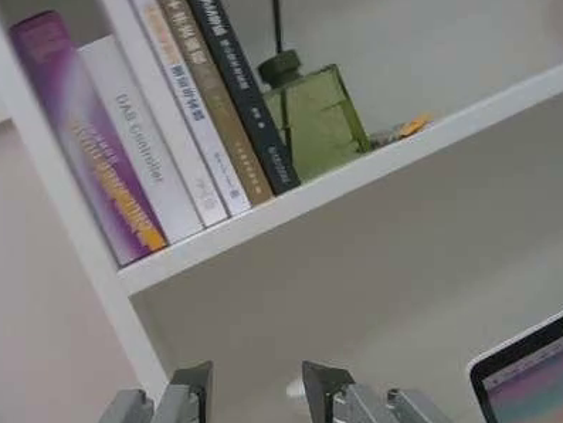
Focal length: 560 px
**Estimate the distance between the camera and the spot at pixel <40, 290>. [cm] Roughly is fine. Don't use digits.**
Fifty-nine centimetres.

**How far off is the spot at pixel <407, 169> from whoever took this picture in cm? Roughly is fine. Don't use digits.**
Sixty-nine centimetres.

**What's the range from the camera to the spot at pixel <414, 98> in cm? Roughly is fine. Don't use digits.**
Seventy centimetres.

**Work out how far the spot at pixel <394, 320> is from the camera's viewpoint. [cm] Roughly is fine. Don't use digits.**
Sixty-eight centimetres.

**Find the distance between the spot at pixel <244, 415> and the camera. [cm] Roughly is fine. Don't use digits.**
Sixty-three centimetres.

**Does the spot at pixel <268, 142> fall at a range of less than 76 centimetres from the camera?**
Yes.

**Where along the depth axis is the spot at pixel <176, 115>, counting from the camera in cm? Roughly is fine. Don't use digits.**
Forty-four centimetres.

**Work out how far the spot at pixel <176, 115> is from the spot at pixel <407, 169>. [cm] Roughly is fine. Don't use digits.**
Thirty-four centimetres.

